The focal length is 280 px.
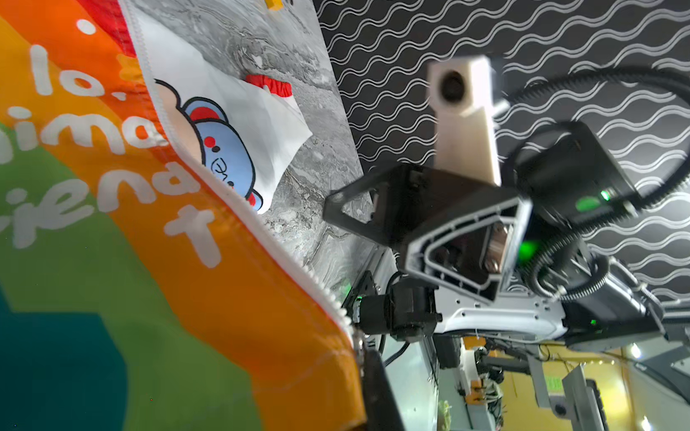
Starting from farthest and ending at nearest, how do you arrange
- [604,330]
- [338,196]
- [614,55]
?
[614,55] → [604,330] → [338,196]

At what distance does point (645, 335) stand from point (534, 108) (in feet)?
1.35

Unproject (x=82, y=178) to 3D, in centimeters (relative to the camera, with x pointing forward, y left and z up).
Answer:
(13.2, 11.7, 1.6)

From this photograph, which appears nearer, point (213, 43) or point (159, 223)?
point (159, 223)

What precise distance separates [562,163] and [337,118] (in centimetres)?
49.0

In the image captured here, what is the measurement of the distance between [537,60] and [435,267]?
23.70 inches

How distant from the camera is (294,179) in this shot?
44.1cm

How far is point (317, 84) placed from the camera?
566mm

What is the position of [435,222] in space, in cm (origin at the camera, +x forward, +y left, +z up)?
(15.0, -5.0, -0.3)

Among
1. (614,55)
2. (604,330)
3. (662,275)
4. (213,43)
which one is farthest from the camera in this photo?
(662,275)

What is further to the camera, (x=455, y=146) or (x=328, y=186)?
(x=328, y=186)

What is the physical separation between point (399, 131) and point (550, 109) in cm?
32.9

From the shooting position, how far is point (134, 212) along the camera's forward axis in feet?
0.42

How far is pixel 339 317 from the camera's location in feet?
0.30

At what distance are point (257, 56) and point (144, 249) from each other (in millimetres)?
371

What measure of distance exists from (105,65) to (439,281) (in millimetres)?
225

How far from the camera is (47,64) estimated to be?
14.3cm

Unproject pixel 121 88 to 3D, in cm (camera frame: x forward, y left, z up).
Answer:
(16.5, 13.0, 7.0)

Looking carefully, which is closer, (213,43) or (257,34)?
(213,43)

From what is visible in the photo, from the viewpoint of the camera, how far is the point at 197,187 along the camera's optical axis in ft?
0.46

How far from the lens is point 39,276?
0.10 meters

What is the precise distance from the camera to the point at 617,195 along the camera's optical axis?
0.19 m

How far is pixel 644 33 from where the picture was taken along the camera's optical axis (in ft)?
1.47
